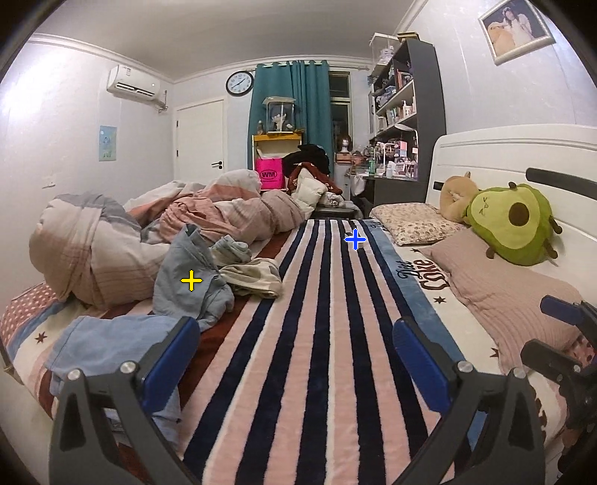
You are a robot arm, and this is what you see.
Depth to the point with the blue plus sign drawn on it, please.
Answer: approx. 98.7 centimeters
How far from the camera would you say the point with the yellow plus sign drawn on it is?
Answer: approx. 48.4 centimeters
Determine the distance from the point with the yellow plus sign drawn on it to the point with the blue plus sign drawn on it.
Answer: approx. 71.8 centimeters
